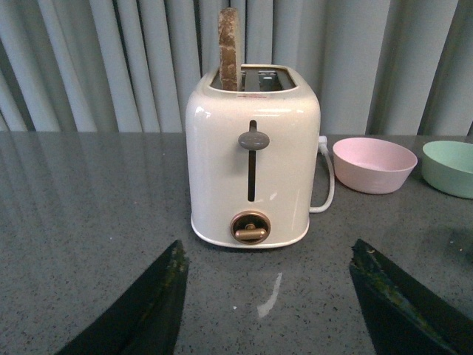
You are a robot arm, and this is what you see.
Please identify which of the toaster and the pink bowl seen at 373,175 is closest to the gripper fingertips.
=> The toaster
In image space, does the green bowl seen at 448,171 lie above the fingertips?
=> Yes
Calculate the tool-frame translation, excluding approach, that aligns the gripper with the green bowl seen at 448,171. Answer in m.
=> 0.280 m right; 0.117 m down
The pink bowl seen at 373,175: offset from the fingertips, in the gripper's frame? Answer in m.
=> 0.173 m right; 0.118 m down; 0.263 m forward
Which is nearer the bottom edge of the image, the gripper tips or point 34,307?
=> Point 34,307
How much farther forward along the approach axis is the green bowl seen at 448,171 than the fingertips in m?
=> About 0.272 m
